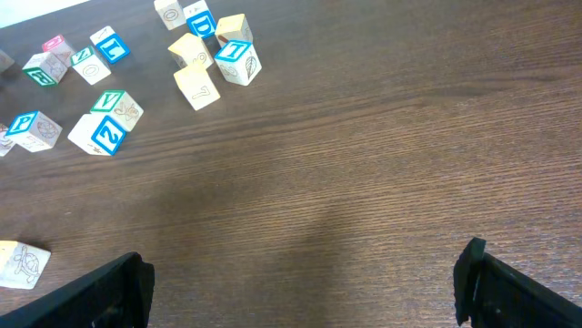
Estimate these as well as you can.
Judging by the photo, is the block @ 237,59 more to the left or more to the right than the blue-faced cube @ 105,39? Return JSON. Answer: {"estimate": "right"}
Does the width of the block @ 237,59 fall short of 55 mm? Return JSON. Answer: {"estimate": true}
